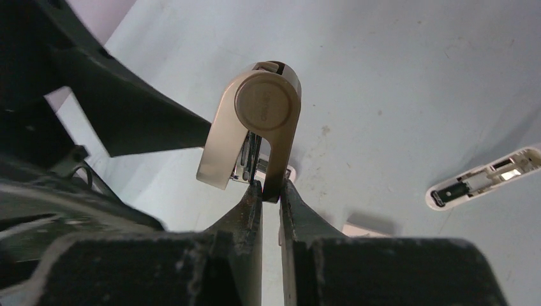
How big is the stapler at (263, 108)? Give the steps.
Actual span ≈ 5.8 cm
Opposite edges: (243, 181), (277, 62)
Span in pixels = √((277 − 243)² + (181 − 62)²) = 124 px
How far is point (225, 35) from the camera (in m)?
0.463
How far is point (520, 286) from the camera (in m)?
0.260
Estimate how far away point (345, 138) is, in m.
0.352
